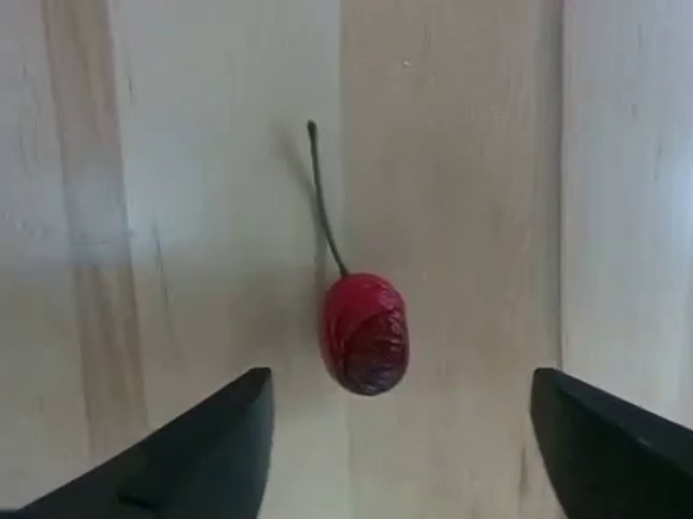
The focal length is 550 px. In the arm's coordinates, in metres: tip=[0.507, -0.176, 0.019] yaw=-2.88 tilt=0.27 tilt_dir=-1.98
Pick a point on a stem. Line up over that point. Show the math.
Stem: pixel (312, 128)
Going straight down, the gripper lands at: (415, 384)
Offset right in the picture ≈ -0.020 m
Offset up in the picture ≈ 0.051 m
Picture right, in the arm's axes = (cos(yaw), sin(yaw)) = (cos(-2.88), sin(-2.88)) = (-0.966, -0.259)
Picture up, in the arm's axes = (-sin(yaw), cos(yaw)) = (0.259, -0.966)
Move = offset right × picture right + offset up × picture up = -0.020 × (-0.966, -0.259) + 0.051 × (0.259, -0.966) = (0.033, -0.044) m
New position = tip + move = (0.507, -0.176) + (0.033, -0.044) = (0.540, -0.220) m
Distance to move = √(0.033² + (-0.044)²) = 0.055 m
Lined up to begin with (within 0.02 m)? 0.055 ≥ 0.02, so no
